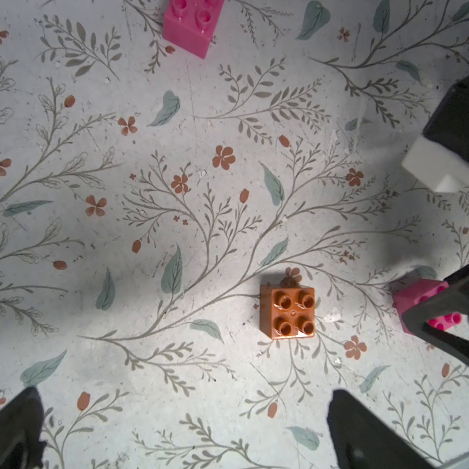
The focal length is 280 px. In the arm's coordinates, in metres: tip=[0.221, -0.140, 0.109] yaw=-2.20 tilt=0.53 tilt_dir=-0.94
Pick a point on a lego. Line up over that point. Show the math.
Lego: at (192, 16)
Where the gripper would land: (169, 330)
Gap right in the picture ~ 0.012 m
Gap up in the picture ~ 0.189 m
Picture right, in the arm's axes = (cos(yaw), sin(yaw)) = (cos(-2.20), sin(-2.20)) = (-0.589, -0.808)
Picture up, in the arm's axes = (-sin(yaw), cos(yaw)) = (0.808, -0.589)
Move = gap right * picture right + gap up * picture up = 0.012 * (-0.589, -0.808) + 0.189 * (0.808, -0.589) = (0.146, -0.121) m
Goal = tip + move = (0.221, -0.140) + (0.146, -0.121) = (0.367, -0.261) m
Length of the move = sqrt(0.146**2 + (-0.121)**2) = 0.190 m
Lined up to begin with (within 0.02 m)? 0.190 >= 0.02, so no
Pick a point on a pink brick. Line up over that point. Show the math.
Pink brick: at (423, 289)
Where the gripper would land: (169, 330)
Gap right in the picture ~ 0.191 m
Gap up in the picture ~ 0.024 m
Picture right, in the arm's axes = (cos(yaw), sin(yaw)) = (cos(-2.20), sin(-2.20)) = (-0.589, -0.808)
Picture up, in the arm's axes = (-sin(yaw), cos(yaw)) = (0.808, -0.589)
Move = gap right * picture right + gap up * picture up = 0.191 * (-0.589, -0.808) + 0.024 * (0.808, -0.589) = (-0.093, -0.168) m
Goal = tip + move = (0.221, -0.140) + (-0.093, -0.168) = (0.128, -0.308) m
Length of the move = sqrt((-0.093)**2 + (-0.168)**2) = 0.192 m
Lined up to begin with (within 0.02 m)? 0.192 >= 0.02, so no
